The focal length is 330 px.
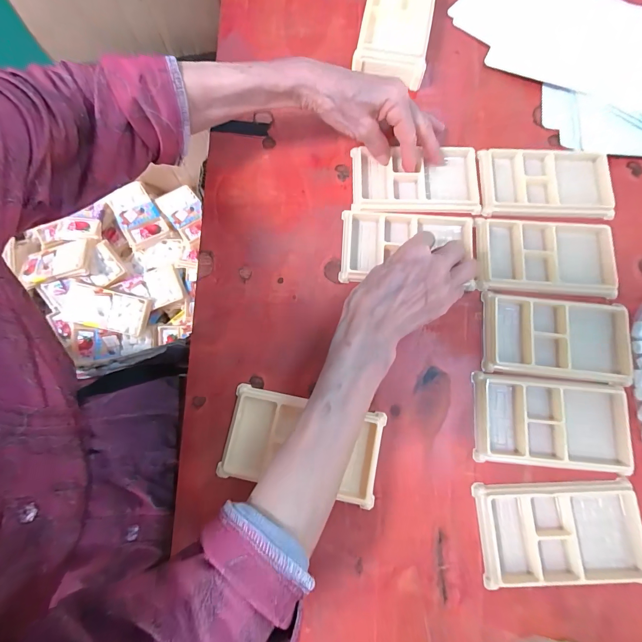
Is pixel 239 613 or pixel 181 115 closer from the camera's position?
pixel 239 613

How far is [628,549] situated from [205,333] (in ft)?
1.39

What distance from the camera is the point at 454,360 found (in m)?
0.32

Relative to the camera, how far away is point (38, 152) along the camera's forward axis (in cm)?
24.0

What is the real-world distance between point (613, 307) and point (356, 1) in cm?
47.4

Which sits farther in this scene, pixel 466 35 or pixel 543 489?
pixel 466 35

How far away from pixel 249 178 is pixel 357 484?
1.081ft

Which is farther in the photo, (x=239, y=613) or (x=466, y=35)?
(x=466, y=35)

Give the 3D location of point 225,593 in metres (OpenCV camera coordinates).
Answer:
(-0.050, 0.143, 0.172)

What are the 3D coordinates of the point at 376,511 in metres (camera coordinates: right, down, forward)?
(0.049, 0.167, 0.290)

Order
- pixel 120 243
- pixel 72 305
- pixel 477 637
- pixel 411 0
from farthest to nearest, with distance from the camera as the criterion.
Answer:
pixel 120 243
pixel 72 305
pixel 411 0
pixel 477 637

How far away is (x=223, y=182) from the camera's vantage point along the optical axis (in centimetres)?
36.0

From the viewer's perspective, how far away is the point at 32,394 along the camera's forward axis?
23.3cm

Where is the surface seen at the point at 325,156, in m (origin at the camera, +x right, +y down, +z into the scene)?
(0.005, -0.185, 0.373)

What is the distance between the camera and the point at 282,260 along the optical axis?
0.34 metres

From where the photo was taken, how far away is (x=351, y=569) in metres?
0.28

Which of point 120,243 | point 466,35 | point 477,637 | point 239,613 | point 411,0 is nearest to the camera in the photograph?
point 239,613

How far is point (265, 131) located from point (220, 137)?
0.177 feet

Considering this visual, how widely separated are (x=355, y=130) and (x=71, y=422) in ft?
1.15

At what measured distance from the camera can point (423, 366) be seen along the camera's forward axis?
318 millimetres

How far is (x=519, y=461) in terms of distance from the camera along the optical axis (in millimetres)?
296

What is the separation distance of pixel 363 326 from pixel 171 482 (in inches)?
10.09

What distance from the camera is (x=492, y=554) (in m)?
0.28
